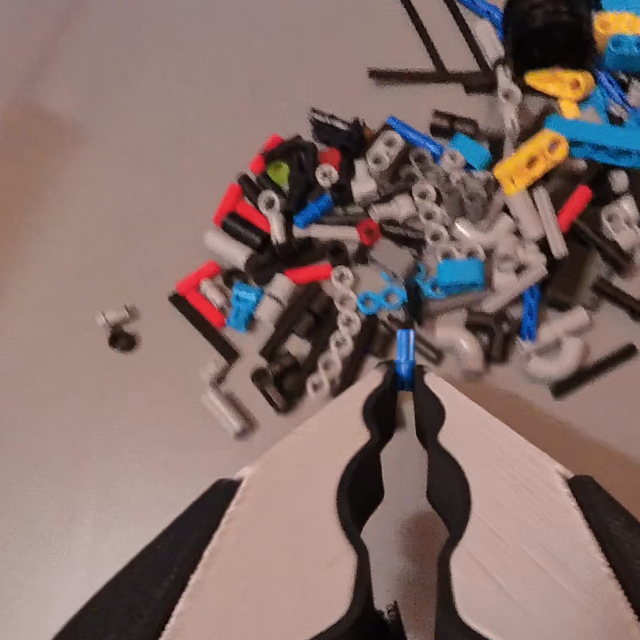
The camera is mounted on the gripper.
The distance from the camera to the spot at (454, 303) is 178mm.
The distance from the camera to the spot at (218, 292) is 194mm.
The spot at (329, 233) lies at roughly 195mm from the camera.
